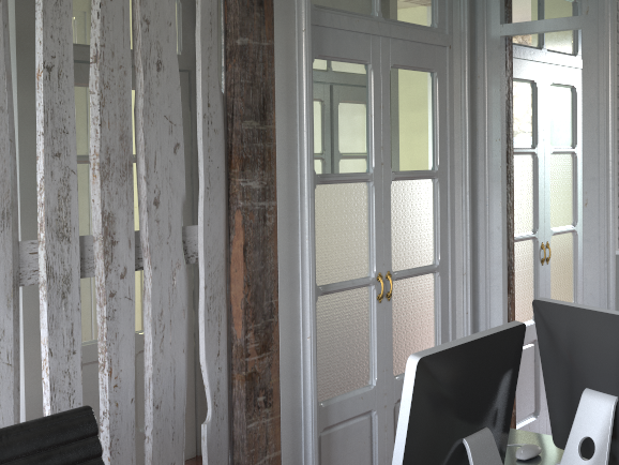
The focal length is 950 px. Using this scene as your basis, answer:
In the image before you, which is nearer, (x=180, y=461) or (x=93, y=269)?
(x=93, y=269)

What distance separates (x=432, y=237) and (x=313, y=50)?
1129mm

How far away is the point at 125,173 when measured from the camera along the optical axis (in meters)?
2.73

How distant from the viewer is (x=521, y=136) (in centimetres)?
482

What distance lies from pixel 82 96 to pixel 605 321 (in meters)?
3.94

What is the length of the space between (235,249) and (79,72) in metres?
1.79

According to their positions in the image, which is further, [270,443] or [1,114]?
[270,443]

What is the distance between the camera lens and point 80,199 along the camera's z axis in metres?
5.56

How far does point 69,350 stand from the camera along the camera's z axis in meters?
2.60

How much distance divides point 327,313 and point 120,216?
1.09 meters

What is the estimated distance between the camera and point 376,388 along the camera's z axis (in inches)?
150

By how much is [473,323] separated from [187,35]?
212 centimetres

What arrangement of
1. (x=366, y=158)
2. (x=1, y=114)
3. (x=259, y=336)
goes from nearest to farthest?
(x=1, y=114) → (x=259, y=336) → (x=366, y=158)

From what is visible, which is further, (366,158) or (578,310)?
(366,158)

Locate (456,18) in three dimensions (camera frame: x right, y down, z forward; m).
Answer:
(0.65, -0.95, 4.17)

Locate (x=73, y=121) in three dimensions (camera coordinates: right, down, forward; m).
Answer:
(-0.65, -0.30, 2.58)

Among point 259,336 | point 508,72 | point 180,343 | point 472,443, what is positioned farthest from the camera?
point 508,72

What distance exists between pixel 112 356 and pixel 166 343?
21cm

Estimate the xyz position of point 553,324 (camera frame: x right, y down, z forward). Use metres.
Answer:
(0.63, 0.24, 2.49)

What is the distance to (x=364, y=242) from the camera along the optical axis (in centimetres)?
374

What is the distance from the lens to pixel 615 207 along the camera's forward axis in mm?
3956

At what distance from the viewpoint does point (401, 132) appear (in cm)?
392

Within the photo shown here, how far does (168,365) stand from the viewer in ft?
9.51
